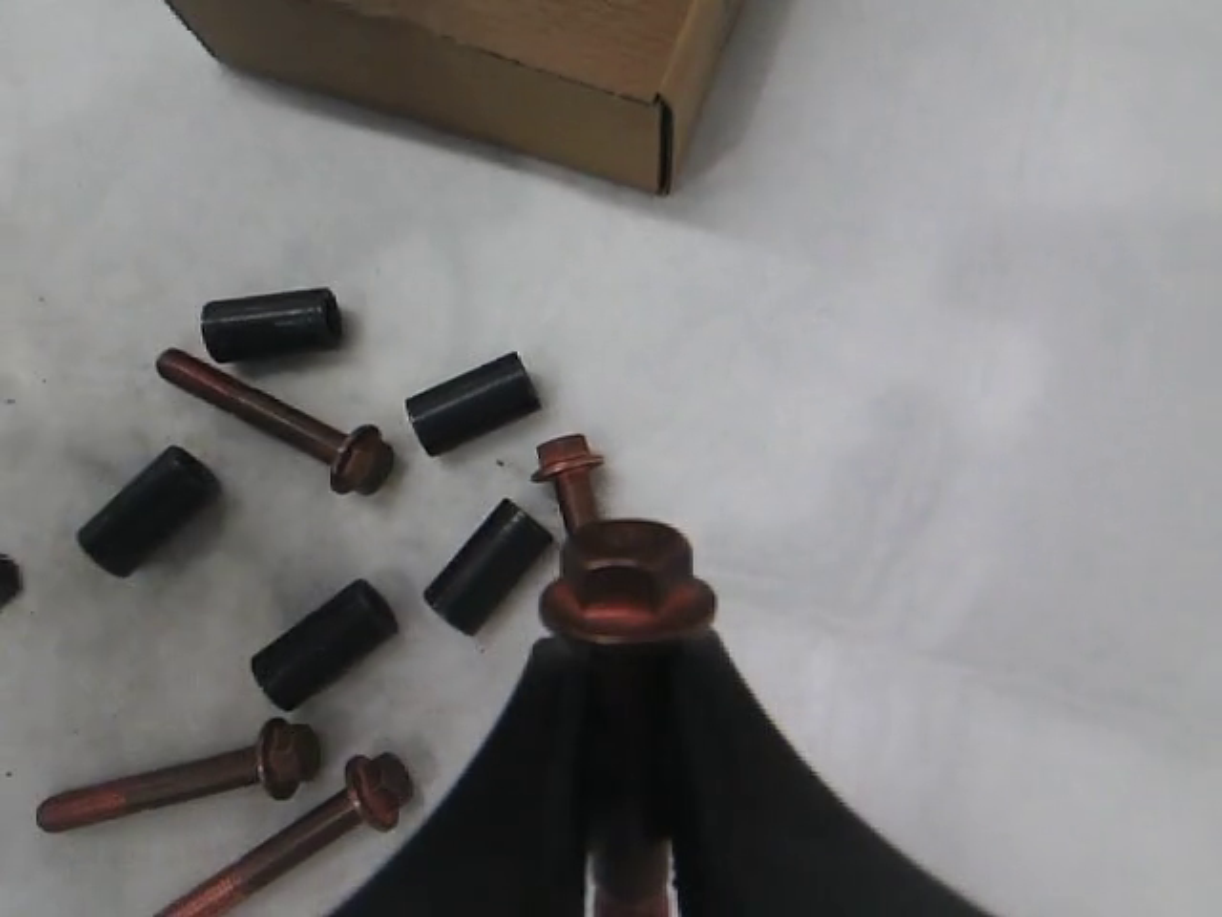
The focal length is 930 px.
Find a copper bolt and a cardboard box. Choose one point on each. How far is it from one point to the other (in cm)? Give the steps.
Copper bolt: pixel (566, 459), depth ≈ 24.8 cm
Cardboard box: pixel (583, 85), depth ≈ 22.9 cm
Offset in the image plane ≈ 9.2 cm
Depth offset = 24.8 - 22.9 = 1.9 cm
Distance = sqrt(offset in the image plane^2 + depth offset^2) = sqrt(9.2^2 + 1.9^2) = 9.4 cm
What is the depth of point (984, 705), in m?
0.238
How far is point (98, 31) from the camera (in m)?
0.280
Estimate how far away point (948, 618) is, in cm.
24.2
